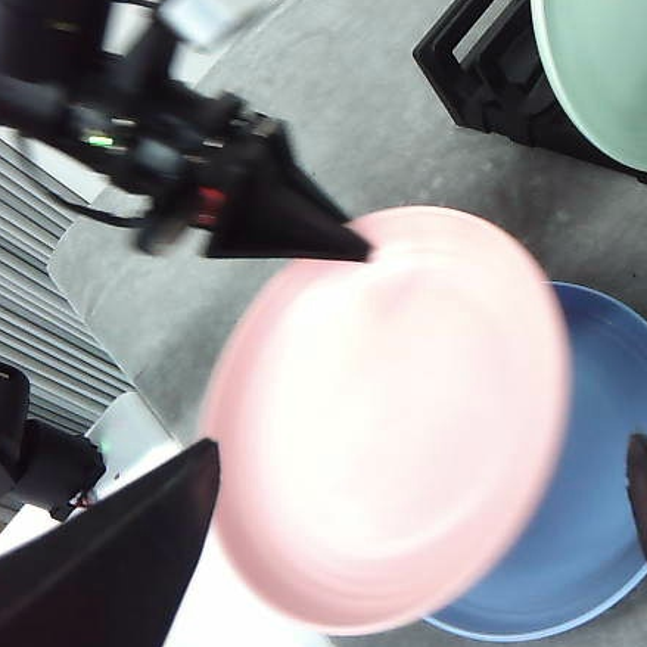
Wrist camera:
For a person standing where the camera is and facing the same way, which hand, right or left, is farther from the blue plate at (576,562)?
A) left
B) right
A
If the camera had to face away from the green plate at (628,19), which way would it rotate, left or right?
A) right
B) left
B
